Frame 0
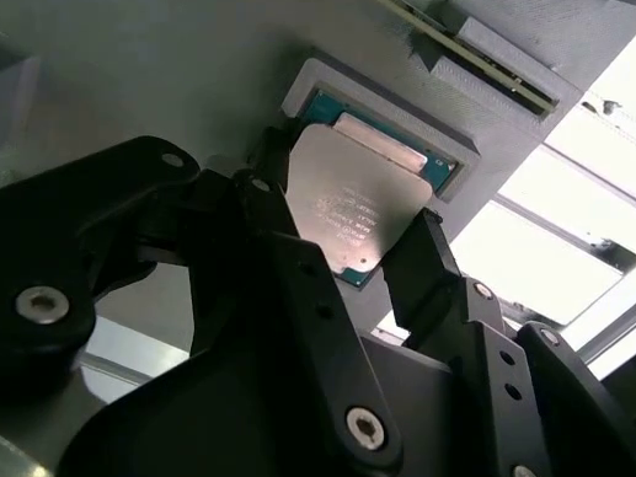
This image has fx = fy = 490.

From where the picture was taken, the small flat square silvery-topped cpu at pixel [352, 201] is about 0.142 m away.
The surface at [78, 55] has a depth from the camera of 0.137 m.
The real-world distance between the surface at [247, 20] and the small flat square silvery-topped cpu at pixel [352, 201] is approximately 0.058 m.
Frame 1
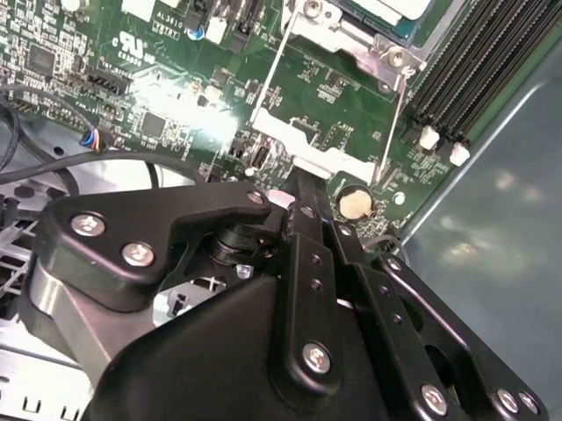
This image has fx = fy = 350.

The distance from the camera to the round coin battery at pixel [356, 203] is 0.210 m.
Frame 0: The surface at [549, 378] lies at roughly 0.104 m from the camera.
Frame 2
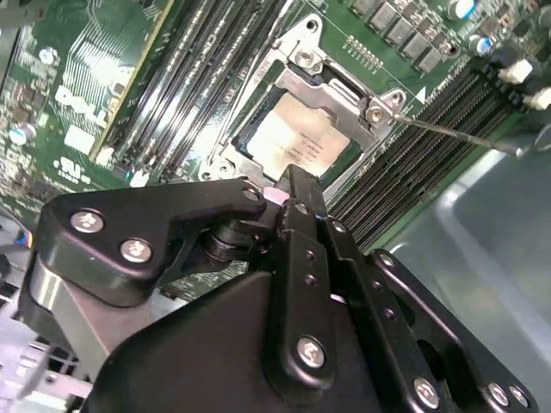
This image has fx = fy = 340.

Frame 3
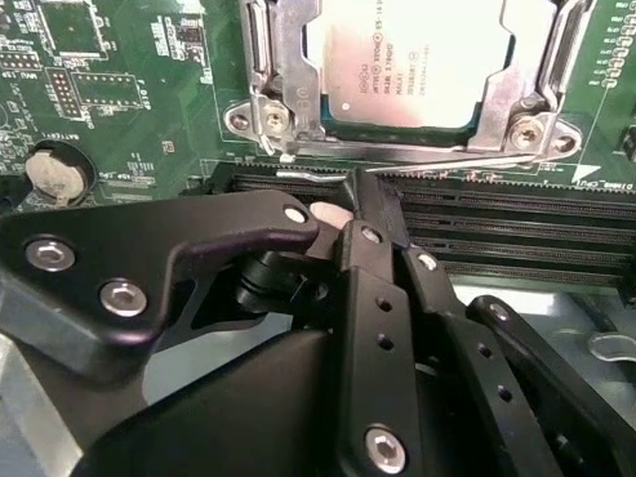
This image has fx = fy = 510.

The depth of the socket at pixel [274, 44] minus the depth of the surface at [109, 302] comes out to 0.062 m.
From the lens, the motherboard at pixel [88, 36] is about 0.144 m away.
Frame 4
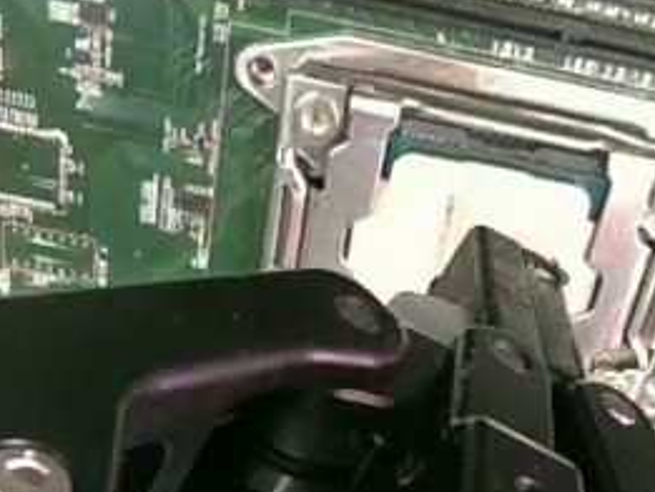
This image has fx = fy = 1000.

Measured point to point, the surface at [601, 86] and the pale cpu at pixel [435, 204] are 0.038 m apart.
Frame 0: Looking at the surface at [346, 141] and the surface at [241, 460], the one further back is the surface at [346, 141].
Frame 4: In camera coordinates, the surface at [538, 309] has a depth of 0.141 m.
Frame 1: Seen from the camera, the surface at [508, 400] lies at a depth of 0.080 m.
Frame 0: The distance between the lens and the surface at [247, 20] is 0.130 m.
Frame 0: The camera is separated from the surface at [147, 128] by 0.149 m.
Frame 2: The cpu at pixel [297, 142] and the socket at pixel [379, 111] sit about 0.044 m from each other.
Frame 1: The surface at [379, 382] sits 0.073 m from the camera.
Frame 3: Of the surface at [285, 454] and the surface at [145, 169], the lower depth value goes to the surface at [285, 454].
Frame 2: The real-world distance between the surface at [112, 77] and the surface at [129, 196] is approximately 0.114 m.
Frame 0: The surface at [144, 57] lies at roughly 0.137 m from the camera.
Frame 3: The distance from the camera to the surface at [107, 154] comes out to 0.173 m.
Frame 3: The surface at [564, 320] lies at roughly 0.183 m from the camera.
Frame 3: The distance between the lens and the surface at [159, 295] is 0.074 m.
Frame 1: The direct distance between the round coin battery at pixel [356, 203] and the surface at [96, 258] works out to 0.167 m.
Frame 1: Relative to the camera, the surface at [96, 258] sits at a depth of 0.064 m.
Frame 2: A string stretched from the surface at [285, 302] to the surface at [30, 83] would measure 0.177 m.
